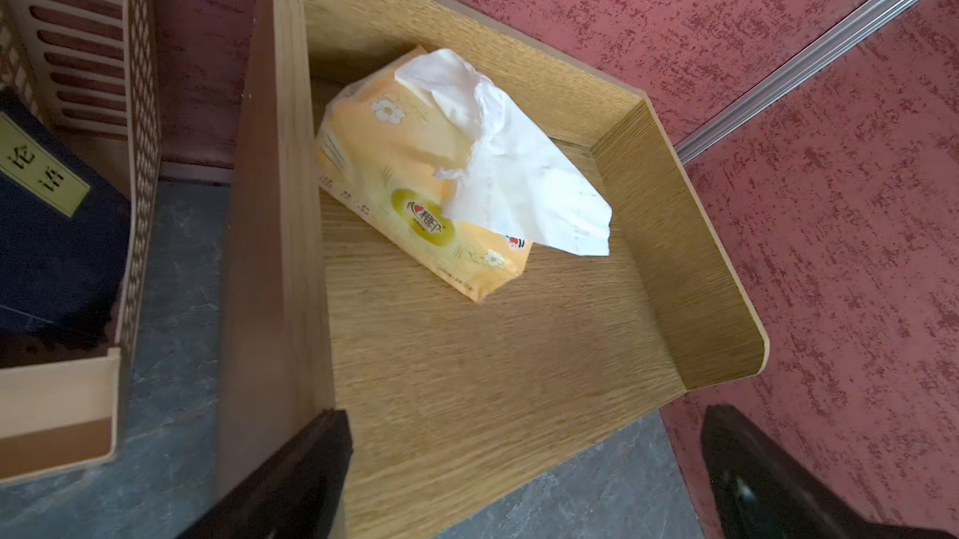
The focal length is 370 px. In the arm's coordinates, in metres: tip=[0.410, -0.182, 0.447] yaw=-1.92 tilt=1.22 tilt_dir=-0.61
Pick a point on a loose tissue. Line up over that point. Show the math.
Loose tissue: pixel (517, 168)
Spot straight below the gripper: (379, 468)
Error right in the image ≈ 0.023 m
Error up in the image ≈ 0.132 m
Image right, in the arm's axes = (cos(yaw), sin(yaw)) = (cos(-1.92), sin(-1.92)) = (-0.342, -0.940)
Image up, in the arm's axes = (-sin(yaw), cos(yaw)) = (0.940, -0.342)
Move = error right · image right + error up · image up = 0.023 · (-0.342, -0.940) + 0.132 · (0.940, -0.342) = (0.116, -0.067) m
New position = tip + move = (0.410, -0.182) + (0.116, -0.067) = (0.526, -0.249) m
Distance to move = √(0.116² + (-0.067)²) = 0.134 m
Lined up to begin with (within 0.02 m)? 0.134 ≥ 0.02, so no
